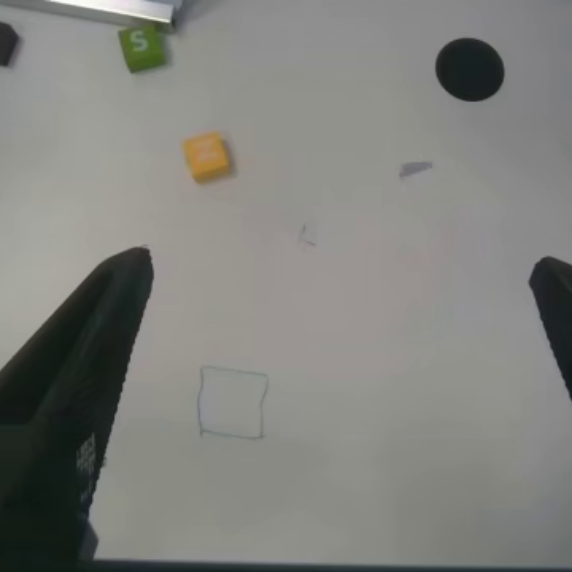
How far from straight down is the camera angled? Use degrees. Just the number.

10

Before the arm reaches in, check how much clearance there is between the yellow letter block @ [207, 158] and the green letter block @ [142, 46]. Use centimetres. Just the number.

7.4

